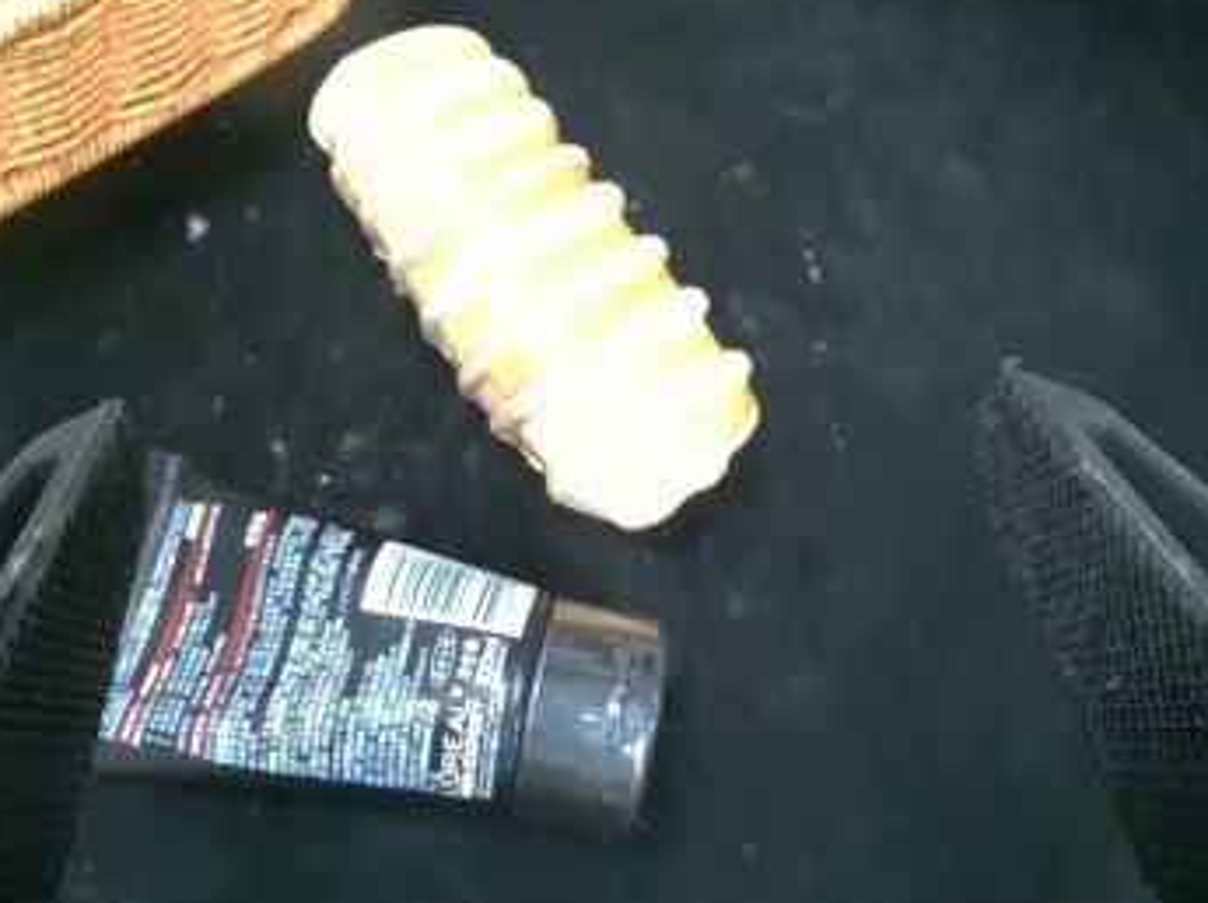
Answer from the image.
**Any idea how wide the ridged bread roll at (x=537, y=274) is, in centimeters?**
6.2 centimeters

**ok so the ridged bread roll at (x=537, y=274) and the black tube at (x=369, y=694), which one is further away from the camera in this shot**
The ridged bread roll

